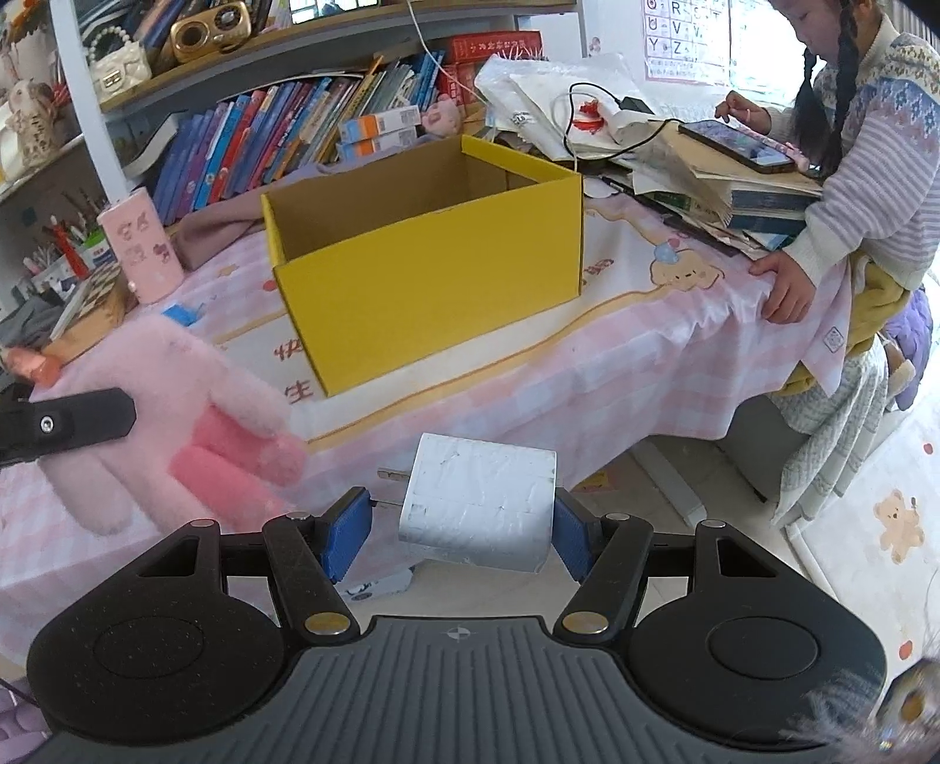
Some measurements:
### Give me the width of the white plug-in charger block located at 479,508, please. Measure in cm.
4.4 cm

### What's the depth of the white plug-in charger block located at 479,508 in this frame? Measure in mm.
125 mm

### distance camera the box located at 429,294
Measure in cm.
31.3 cm

